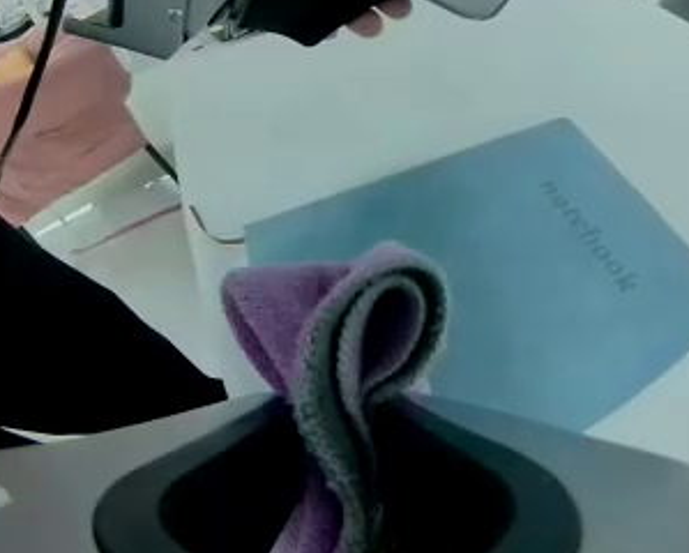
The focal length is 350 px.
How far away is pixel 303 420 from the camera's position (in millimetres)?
95

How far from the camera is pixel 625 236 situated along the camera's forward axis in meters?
0.150

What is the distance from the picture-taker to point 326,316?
0.315 ft

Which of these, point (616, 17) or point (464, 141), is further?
point (616, 17)

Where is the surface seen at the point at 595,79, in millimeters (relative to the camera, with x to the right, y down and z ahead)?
(212, -156, 223)

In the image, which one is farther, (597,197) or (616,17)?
(616,17)

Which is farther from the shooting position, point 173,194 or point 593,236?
point 173,194

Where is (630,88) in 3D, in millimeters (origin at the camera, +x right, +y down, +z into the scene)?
(241, -147, 214)

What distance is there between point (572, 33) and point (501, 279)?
0.308 m

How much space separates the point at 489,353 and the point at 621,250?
3.53 inches

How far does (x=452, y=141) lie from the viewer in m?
0.200

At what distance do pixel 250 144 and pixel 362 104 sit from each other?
0.085 m

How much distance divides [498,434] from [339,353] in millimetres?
45

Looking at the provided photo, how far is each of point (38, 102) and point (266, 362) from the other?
0.913 metres

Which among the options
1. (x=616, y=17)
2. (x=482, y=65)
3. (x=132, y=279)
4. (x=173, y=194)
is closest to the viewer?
(x=482, y=65)

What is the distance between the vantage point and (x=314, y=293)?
0.112 metres

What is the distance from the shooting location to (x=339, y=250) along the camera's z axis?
6.55 inches

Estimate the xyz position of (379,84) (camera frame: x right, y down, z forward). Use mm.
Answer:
(27, -147, 239)

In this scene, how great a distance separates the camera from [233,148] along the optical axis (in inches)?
8.57

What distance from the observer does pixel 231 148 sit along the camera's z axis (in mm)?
218

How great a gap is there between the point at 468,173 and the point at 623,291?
99mm

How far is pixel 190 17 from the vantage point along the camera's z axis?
0.110m

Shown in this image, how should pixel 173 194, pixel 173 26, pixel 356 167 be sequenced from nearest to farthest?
pixel 173 26, pixel 356 167, pixel 173 194
